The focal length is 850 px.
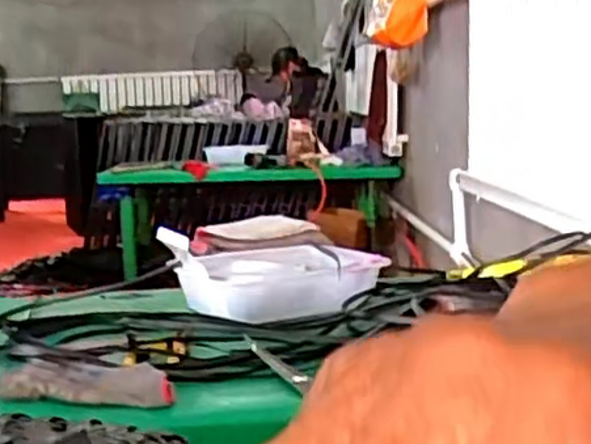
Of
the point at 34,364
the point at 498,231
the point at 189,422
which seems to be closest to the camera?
the point at 189,422

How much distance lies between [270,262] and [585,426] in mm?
1141

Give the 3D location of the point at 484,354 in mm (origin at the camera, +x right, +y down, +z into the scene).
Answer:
(34, 24, 157)

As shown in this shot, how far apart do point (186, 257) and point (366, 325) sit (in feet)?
0.91

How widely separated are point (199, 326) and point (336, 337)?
17.4 cm

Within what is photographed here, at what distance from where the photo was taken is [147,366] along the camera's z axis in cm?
90.8

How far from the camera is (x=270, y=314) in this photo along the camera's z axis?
3.867ft

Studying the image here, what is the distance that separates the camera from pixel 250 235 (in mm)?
2875

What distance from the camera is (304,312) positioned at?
3.879 feet

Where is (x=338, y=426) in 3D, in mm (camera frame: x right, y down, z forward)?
(8, 39, 164)

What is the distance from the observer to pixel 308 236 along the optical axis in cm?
286.5

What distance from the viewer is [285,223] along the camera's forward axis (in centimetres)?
298.8

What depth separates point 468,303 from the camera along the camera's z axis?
1.06 meters

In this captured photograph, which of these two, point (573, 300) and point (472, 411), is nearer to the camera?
point (472, 411)

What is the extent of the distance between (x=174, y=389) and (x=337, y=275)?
39.7 centimetres

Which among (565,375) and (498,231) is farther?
(498,231)

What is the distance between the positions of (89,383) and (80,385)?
0.044ft

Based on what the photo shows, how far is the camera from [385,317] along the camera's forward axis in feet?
3.42

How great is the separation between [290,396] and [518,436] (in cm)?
73.4

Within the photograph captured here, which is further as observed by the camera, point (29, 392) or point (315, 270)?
point (315, 270)

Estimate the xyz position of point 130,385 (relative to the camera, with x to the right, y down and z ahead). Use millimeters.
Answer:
(-171, 169, 870)

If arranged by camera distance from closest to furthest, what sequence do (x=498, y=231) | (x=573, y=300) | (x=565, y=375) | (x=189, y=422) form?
(x=565, y=375) → (x=573, y=300) → (x=189, y=422) → (x=498, y=231)

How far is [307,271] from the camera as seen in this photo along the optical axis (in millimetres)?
1228
